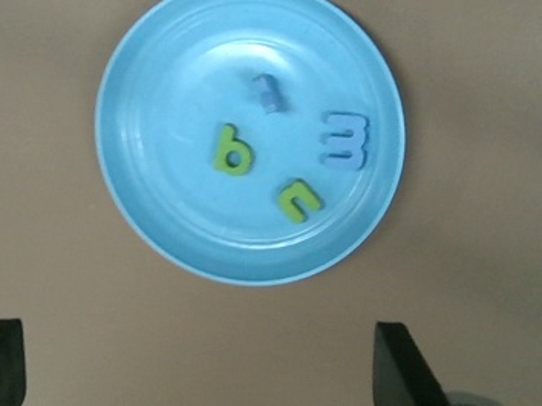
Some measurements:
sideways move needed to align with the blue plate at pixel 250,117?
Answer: 1.9 cm to the right, more or less.
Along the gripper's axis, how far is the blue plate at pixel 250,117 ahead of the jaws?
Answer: Around 23.6 cm to go.
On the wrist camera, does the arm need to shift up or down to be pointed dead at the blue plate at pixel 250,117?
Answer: Needs to go up.
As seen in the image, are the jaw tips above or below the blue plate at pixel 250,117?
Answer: The jaw tips appear below the blue plate at pixel 250,117 in the image.
